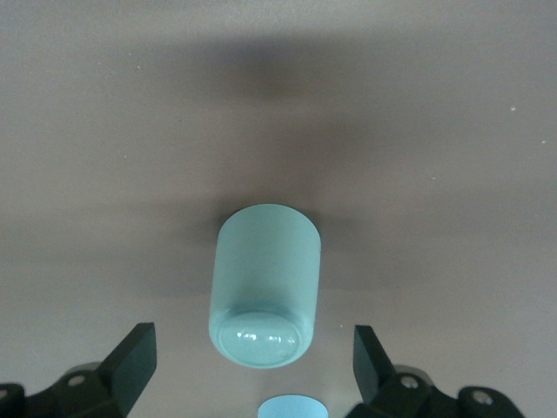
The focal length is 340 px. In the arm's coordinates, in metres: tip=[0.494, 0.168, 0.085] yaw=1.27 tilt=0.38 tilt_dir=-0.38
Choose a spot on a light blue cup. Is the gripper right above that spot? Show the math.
Light blue cup: pixel (265, 274)
Spot straight below the gripper: (259, 320)
Error right in the picture ≈ 0.003 m
Error up in the picture ≈ 0.014 m
Picture right, in the arm's axes = (cos(yaw), sin(yaw)) = (cos(1.27), sin(1.27)) = (0.296, 0.955)
Picture up, in the arm's axes = (-sin(yaw), cos(yaw)) = (-0.955, 0.296)
Move = error right · picture right + error up · picture up = 0.003 · (0.296, 0.955) + 0.014 · (-0.955, 0.296) = (-0.012, 0.007) m
Goal = tip + move = (0.494, 0.168) + (-0.012, 0.007) = (0.482, 0.175) m
Length of the move = √((-0.012)² + 0.007²) = 0.014 m
Lined up (within 0.02 m)? 0.014 < 0.02, so yes
